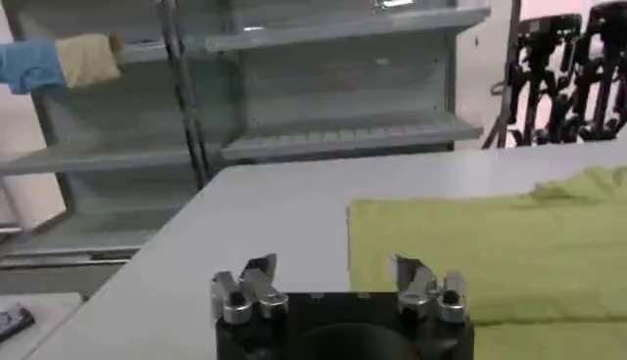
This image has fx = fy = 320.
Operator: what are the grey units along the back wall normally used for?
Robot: they're shelves, normally used for storing or displaying things.
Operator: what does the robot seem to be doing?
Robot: it looks like it's handling or folding a piece of fabric laid out on the table.
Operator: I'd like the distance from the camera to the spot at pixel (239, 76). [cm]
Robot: 138.1
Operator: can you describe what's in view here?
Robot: a black gripper with two metal-jointed fingers is over a white table, with a yellow-green piece of fabric lying on the right side. behind the table are grey metal shelves that look mostly empty, with some blue and tan cloth hanging at the upper left. some black equipment stands in the background at the upper right.
